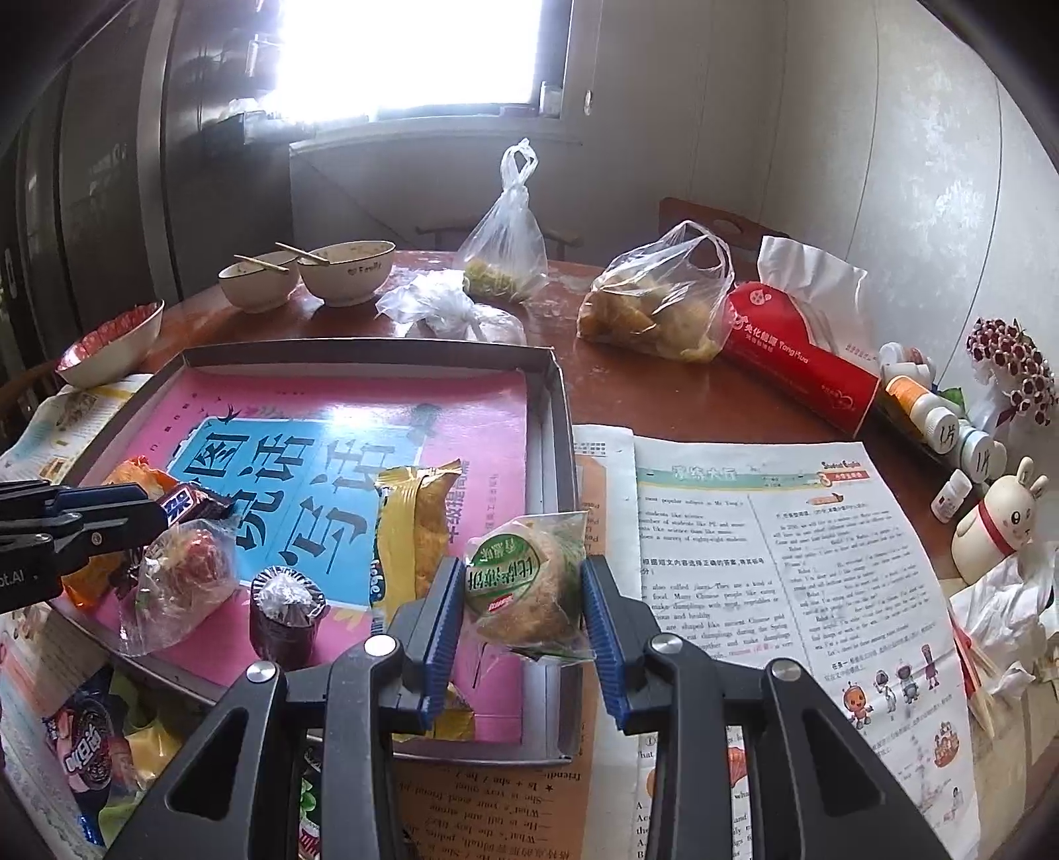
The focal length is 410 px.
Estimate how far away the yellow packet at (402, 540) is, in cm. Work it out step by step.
Actual size ≈ 2.6 cm
Opposite edges: (375, 540), (448, 542)
Apparent size = √((448 - 375)² + (542 - 540)²) = 73 px
Distance from the camera = focal length × actual size / apparent size = 410 × 2.6 / 73 = 14.6 cm
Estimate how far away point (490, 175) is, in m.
0.980
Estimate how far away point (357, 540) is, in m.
0.167
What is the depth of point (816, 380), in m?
0.294
